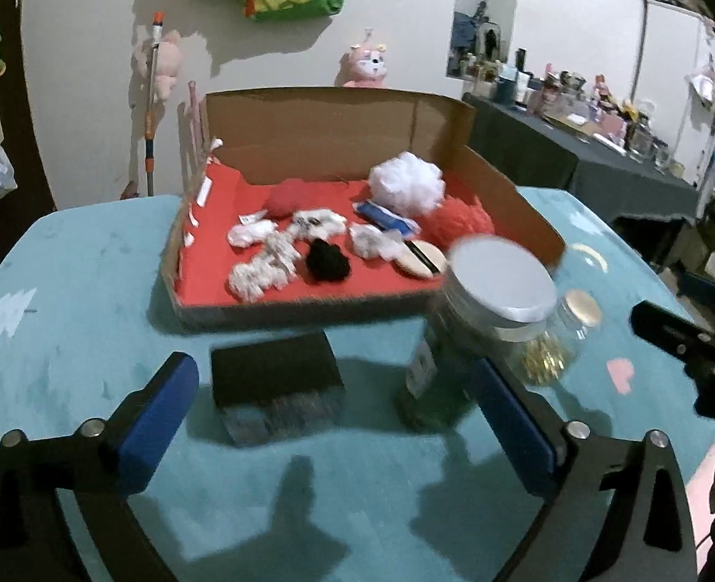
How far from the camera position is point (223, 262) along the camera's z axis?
0.983ft

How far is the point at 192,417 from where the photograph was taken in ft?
0.67

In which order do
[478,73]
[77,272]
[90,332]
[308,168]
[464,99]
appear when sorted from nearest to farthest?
[90,332] < [77,272] < [308,168] < [478,73] < [464,99]

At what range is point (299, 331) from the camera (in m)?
0.27

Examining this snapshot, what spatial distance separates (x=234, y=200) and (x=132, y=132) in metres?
1.05

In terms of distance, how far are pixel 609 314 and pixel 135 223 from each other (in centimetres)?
60.5

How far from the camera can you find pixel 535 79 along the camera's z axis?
1.04 m

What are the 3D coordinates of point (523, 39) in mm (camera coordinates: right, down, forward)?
(748, -1049, 1011)

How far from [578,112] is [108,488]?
1507 millimetres

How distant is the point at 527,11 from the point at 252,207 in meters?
1.48

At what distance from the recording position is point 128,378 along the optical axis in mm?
213

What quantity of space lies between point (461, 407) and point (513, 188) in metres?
0.28

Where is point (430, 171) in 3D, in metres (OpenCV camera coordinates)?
(0.093, -0.147, 0.392)

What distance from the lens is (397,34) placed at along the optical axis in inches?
37.68

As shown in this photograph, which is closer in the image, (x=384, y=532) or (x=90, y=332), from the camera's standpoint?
(x=384, y=532)

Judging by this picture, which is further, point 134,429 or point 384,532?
point 384,532

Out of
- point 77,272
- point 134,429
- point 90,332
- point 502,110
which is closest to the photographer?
point 134,429

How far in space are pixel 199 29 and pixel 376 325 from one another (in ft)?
3.84

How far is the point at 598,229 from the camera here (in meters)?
0.48

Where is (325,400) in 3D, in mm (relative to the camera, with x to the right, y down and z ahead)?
(-16, 60, 176)

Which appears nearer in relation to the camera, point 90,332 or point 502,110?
point 90,332

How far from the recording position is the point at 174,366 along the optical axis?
0.09 meters

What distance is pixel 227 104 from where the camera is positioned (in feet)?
1.15
